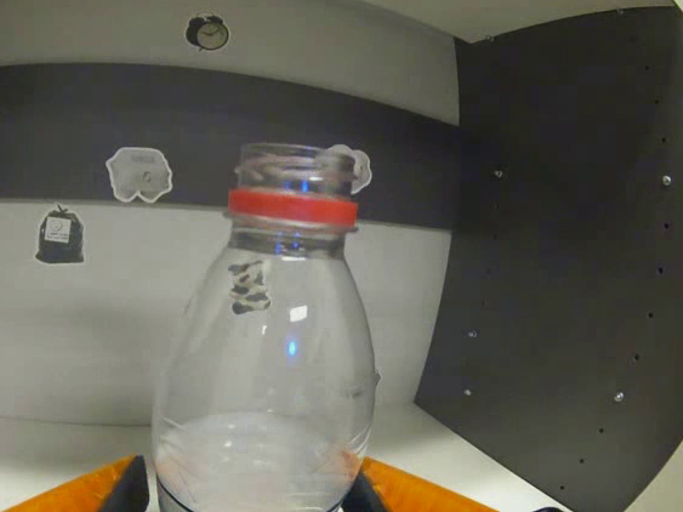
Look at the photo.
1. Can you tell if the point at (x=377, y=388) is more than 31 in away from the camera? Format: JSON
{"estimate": false}
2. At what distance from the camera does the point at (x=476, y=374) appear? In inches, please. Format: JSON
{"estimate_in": 13.0}
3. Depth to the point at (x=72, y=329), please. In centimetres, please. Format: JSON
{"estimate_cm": 22.7}
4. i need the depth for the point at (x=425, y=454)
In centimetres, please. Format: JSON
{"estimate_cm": 30.0}
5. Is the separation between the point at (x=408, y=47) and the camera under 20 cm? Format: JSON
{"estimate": false}
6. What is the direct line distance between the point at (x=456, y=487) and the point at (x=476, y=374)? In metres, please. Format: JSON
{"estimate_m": 0.117}
